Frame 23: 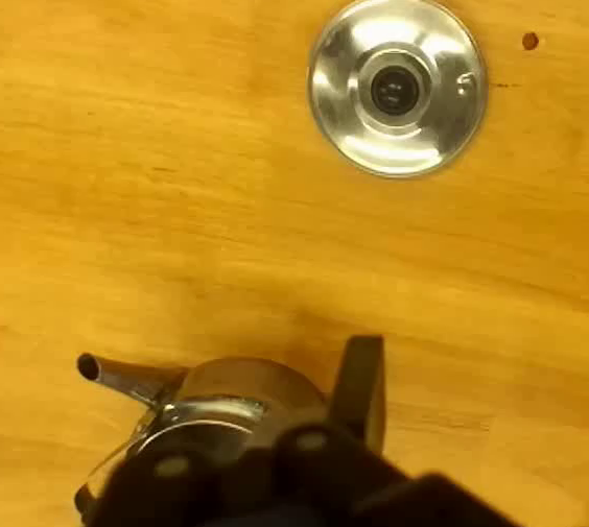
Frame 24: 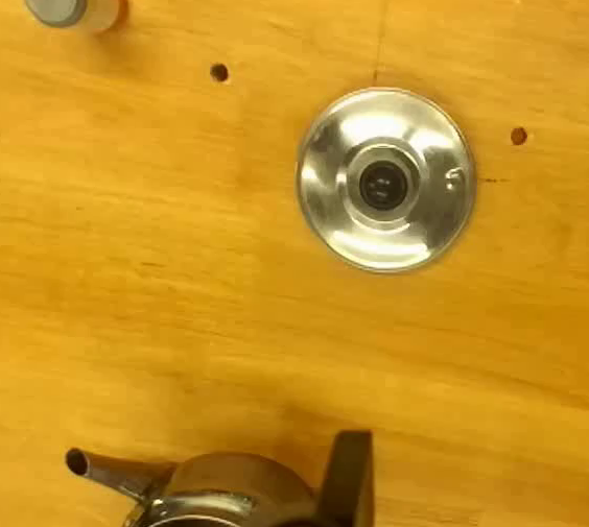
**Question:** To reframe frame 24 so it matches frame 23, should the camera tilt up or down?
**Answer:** Down

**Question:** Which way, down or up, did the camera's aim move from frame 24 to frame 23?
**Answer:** Down

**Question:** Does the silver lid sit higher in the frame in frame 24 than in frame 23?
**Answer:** No

